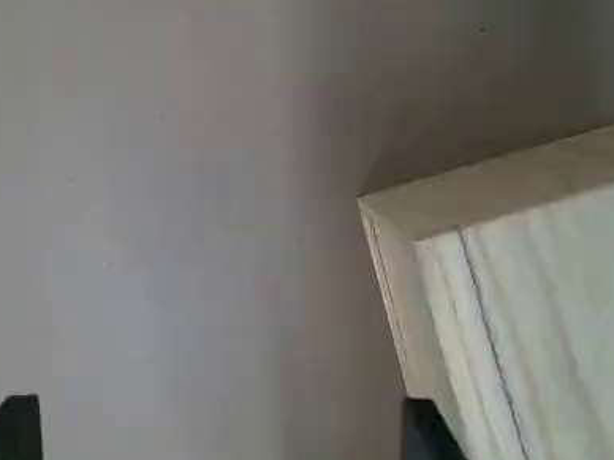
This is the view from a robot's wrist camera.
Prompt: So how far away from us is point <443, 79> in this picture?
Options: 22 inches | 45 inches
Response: 22 inches

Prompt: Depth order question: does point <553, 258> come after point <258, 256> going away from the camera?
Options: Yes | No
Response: No

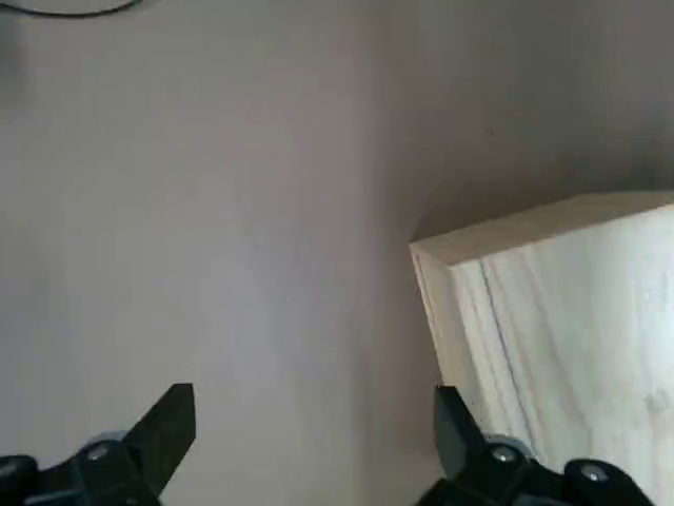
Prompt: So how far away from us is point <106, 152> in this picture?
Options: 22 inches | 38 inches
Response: 22 inches

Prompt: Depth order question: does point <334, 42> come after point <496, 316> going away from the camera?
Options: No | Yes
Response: Yes

